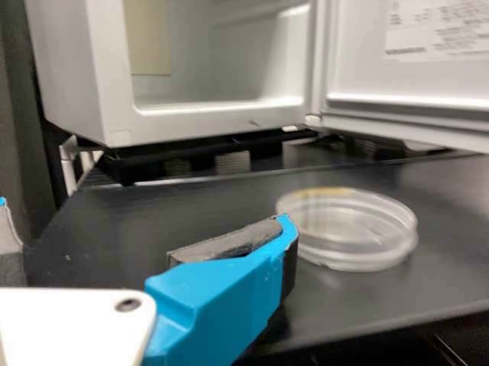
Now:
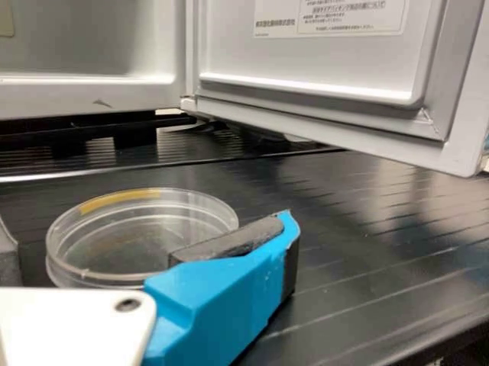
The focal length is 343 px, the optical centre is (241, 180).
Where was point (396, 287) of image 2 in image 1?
out of view
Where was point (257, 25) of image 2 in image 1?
[387, 53]
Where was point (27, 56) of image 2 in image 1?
[179, 89]
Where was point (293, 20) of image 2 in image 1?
[423, 48]
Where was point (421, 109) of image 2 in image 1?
out of view
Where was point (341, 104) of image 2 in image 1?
[472, 115]
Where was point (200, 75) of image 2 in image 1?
[327, 96]
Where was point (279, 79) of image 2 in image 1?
[408, 96]
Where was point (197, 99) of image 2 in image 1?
[322, 116]
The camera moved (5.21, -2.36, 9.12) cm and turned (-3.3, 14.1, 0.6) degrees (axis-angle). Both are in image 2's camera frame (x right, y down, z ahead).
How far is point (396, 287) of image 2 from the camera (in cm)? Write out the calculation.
Same point in image 1: out of view, so can't triangulate
Estimated depth ≈ 17.0 cm
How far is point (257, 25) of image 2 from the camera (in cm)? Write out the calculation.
Same point in image 1: (387, 53)
Lens distortion: small
Corrected for the turn = (387, 53) rotated by (3.3, -14.1, -0.6) degrees = (296, 39)
Disparity in x = 296 - 257 = 39 px
Pixels from centre = 296 - 241 = 55 px
Depth = (focal length × move right - pixels from centre × move ahead) / disparity = (343 × 5.21 - 55 × 9.12) / 39 = (1787.03 - 501.6) / 39 = 1285.43 / 39 = 33.0 cm
